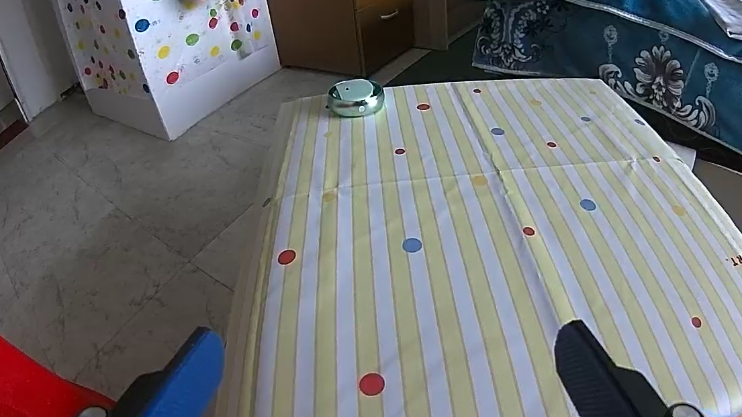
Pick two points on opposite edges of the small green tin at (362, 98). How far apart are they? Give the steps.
True size ≈ 6.8 cm
Edge pixels: (326, 98), (384, 98)
Apparent size = 384 - 326 = 58 px
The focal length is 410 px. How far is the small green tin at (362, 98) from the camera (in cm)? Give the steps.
Distance from the camera = focal length * true size / apparent size = 410 * 6.8 / 58 = 48.1 cm
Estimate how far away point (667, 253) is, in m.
0.285
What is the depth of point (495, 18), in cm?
66.4
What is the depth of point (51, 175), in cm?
131.9
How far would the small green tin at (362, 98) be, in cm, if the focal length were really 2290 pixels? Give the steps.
Distance from the camera = focal length * true size / apparent size = 2290 * 6.8 / 58 = 268.5 cm
